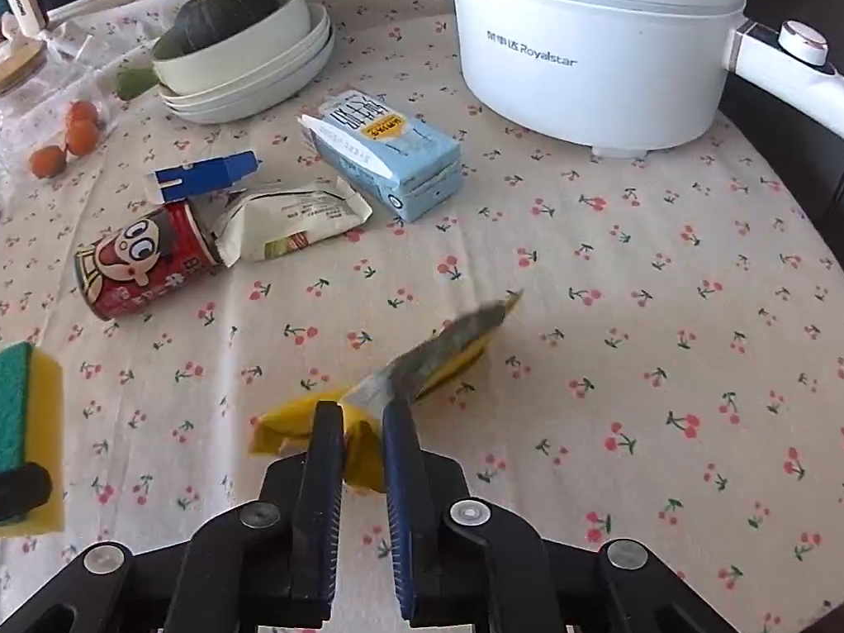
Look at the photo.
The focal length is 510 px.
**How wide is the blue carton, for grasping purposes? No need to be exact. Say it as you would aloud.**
Six centimetres.

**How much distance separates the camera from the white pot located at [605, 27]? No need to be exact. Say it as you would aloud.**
Twenty-four centimetres.

